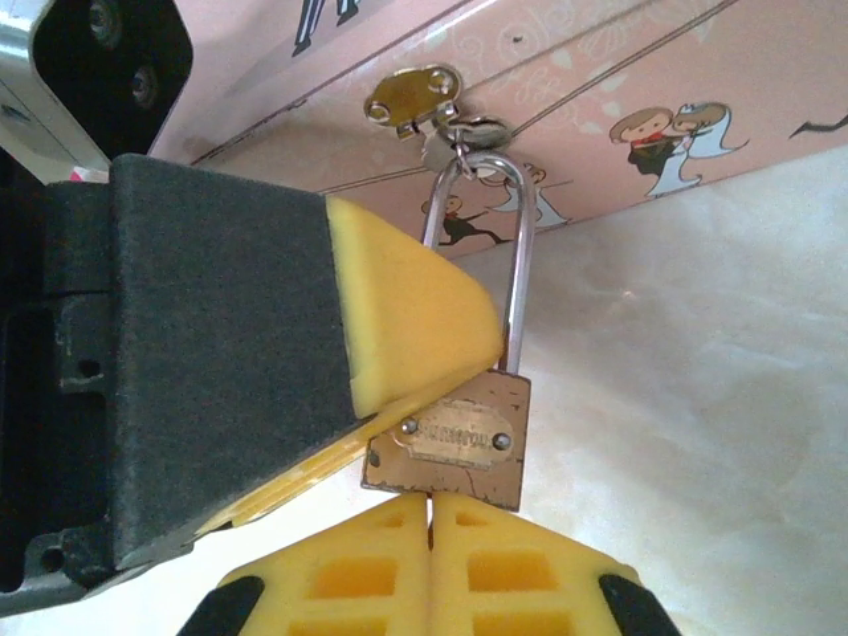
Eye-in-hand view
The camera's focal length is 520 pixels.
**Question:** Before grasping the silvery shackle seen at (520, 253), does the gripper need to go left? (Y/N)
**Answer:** N

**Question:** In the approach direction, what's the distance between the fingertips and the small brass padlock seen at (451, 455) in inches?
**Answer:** 0.2

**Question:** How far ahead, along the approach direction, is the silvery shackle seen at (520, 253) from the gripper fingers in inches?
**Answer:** 1.5

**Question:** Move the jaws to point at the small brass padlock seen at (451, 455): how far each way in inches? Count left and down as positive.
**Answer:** -0.2, -0.4

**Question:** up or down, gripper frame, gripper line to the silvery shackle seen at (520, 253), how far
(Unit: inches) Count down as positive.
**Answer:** -1.5

